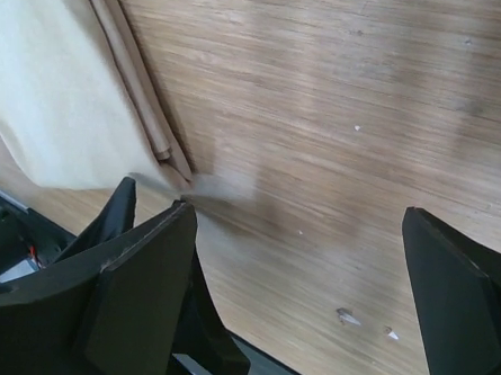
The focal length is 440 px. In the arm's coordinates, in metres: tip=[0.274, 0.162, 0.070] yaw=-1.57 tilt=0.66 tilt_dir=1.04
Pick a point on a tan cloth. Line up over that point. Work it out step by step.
Tan cloth: pixel (38, 38)
Where the gripper would land: (374, 144)
Gap right in the picture ≈ -0.209 m
Gap up in the picture ≈ 0.018 m
Picture right, in the arm's axes = (cos(yaw), sin(yaw)) = (cos(-1.57), sin(-1.57)) = (0.001, -1.000)
Picture up, in the arm's axes = (-sin(yaw), cos(yaw)) = (1.000, 0.001)
Move = gap right * picture right + gap up * picture up = -0.209 * (0.001, -1.000) + 0.018 * (1.000, 0.001) = (0.018, 0.209) m
Goal = tip + move = (0.274, 0.162) + (0.018, 0.209) = (0.292, 0.371) m
Distance to move = sqrt(0.018^2 + 0.209^2) = 0.210 m
Lined up already (within 0.02 m)? 0.210 >= 0.02, so no
